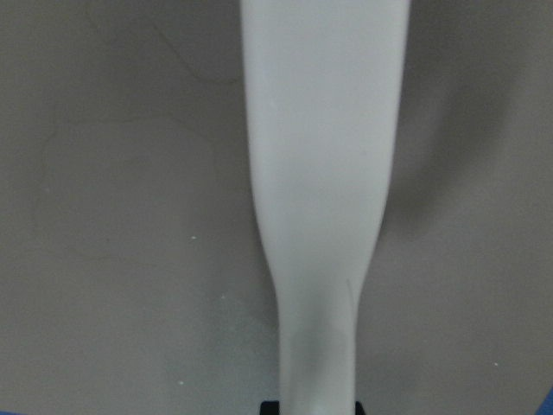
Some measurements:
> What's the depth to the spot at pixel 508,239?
about 18.1 centimeters
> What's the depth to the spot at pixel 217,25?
about 15.0 centimeters
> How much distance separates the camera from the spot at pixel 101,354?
about 23.6 centimeters
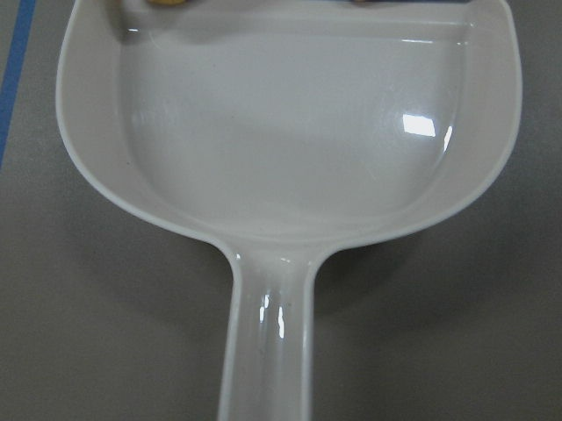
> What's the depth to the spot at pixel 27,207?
about 22.7 centimeters
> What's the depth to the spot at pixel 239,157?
about 23.1 centimeters
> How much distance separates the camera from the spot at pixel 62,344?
about 21.1 centimeters
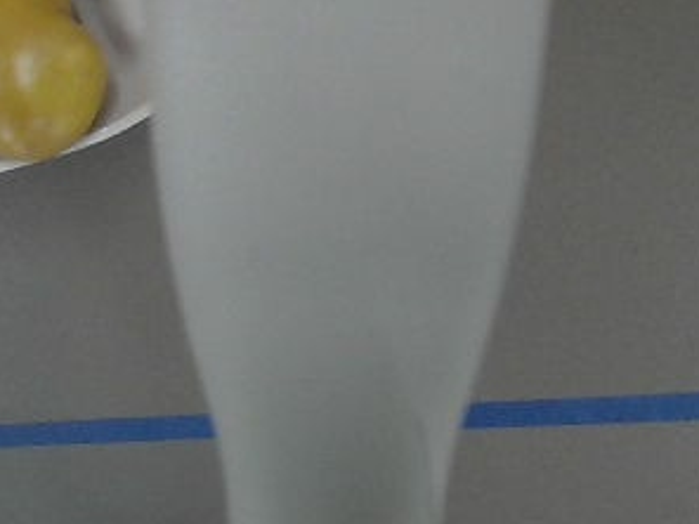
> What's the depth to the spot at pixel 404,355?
about 14.7 centimeters
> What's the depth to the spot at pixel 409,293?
about 14.8 centimeters
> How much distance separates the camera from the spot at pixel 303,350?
about 14.3 centimeters
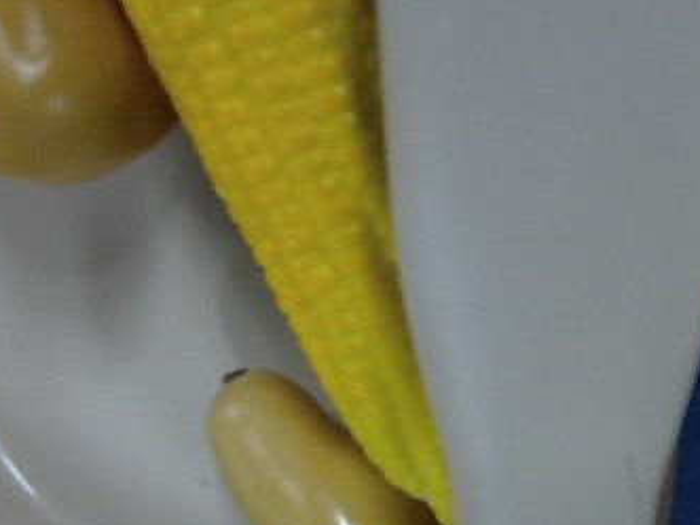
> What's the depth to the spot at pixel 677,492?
about 17.5 centimeters
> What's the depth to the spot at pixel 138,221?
about 20.6 centimeters
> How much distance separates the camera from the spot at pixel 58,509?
about 22.1 centimeters
